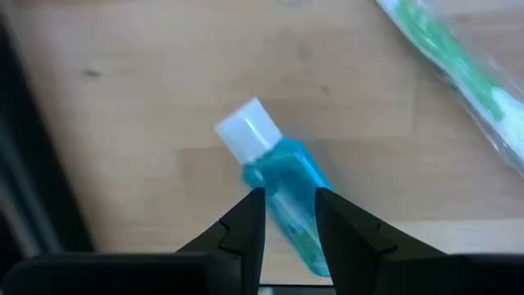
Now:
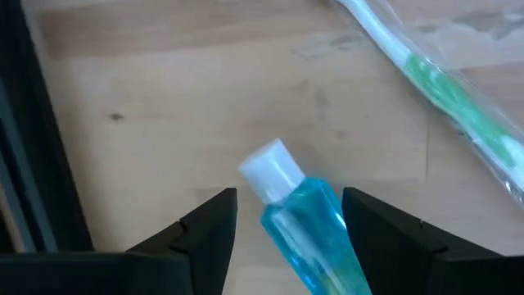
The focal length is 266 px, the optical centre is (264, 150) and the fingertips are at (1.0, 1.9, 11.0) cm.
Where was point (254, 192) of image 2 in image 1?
[230, 151]
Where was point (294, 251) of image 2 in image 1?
[275, 208]
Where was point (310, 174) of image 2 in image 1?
[289, 132]
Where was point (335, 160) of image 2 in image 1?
[317, 117]
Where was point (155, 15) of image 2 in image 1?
out of view
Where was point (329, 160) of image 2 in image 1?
[311, 117]
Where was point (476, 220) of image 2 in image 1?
[462, 175]
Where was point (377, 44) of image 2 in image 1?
out of view
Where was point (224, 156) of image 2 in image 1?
[202, 115]
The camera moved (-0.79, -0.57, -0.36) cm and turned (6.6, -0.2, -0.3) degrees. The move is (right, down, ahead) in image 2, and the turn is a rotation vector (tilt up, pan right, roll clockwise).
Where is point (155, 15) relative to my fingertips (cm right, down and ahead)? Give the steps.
Same point in image 1: out of view, so can't triangulate
Depth ≈ 12.3 cm
Right of the camera = (x - centre x) * depth / focal length = (155 - 264) * 12.3 / 266 = -5.0 cm
Down from the camera = (y - centre y) * depth / focal length = (15 - 150) * 12.3 / 266 = -6.2 cm
From the fingertips = (right, down, depth) - fingertips = (-5.0, -6.2, 12.3) - (1.0, 1.9, 11.0) = (-6.0, -8.1, 1.3) cm
Is that point where the fingertips would close? no
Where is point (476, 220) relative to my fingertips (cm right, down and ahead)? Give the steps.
Same point in image 1: (462, 175)
Lens distortion: small, but there's too little parallax to triangulate reliably
Depth ≈ 12.1 cm
Right of the camera ≈ 9.8 cm
Down from the camera ≈ 3.2 cm
From the fingertips = (right, down, depth) - fingertips = (9.8, 3.2, 12.1) - (1.0, 1.9, 11.0) = (8.8, 1.3, 1.1) cm
Is that point where the fingertips would close? no
